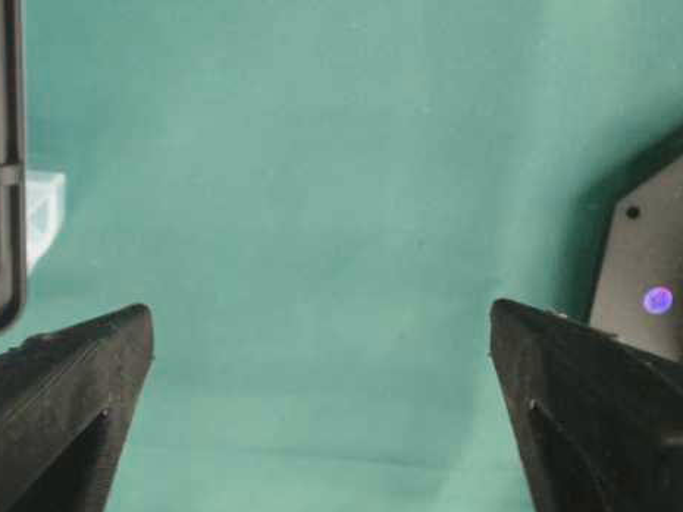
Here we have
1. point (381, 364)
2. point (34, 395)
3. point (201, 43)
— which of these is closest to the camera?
point (34, 395)

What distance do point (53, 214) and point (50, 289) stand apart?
0.116 ft

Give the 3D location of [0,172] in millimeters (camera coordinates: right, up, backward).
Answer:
(-90, 22, -251)

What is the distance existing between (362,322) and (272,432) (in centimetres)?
6.3

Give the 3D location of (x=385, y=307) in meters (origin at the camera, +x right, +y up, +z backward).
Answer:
(0.018, -0.021, -0.383)

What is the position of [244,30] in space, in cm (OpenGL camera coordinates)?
(-3.5, 8.0, -34.3)

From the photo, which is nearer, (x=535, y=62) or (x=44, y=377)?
(x=44, y=377)

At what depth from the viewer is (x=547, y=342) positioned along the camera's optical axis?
0.419 ft

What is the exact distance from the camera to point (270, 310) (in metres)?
0.38

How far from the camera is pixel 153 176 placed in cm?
36.0

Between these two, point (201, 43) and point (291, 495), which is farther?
point (291, 495)

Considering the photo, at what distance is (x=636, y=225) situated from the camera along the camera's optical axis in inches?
13.79

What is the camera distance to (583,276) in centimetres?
38.0

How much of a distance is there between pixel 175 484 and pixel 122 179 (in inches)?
5.42

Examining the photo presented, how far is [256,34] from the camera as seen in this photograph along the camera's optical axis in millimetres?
344

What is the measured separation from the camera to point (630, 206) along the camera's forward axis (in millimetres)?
347

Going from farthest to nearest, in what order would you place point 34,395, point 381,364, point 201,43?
1. point 381,364
2. point 201,43
3. point 34,395

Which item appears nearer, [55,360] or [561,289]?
[55,360]

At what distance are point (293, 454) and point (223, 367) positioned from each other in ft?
0.17

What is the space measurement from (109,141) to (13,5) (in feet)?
0.38

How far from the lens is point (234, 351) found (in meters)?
0.39

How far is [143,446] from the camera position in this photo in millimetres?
402

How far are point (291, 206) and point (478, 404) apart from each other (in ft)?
0.38
